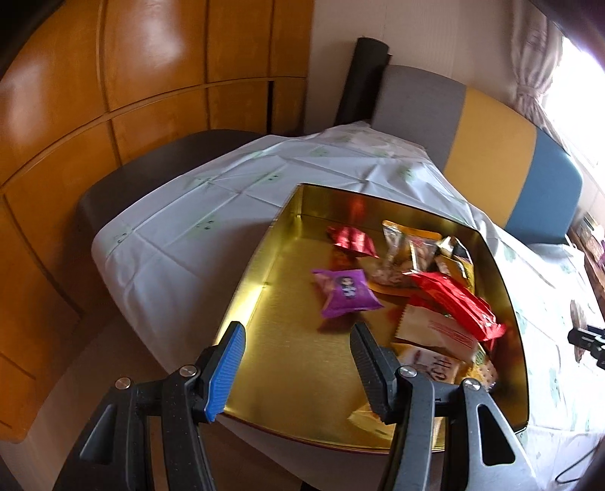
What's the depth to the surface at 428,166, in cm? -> 47.5 cm.
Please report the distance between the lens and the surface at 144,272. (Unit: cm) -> 24.1 cm.
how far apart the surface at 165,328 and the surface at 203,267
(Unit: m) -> 0.085 m.
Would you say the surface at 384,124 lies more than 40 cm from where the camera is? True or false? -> True.
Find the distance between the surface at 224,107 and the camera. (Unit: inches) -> 29.5 in.
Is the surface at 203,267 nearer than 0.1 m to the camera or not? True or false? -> False.
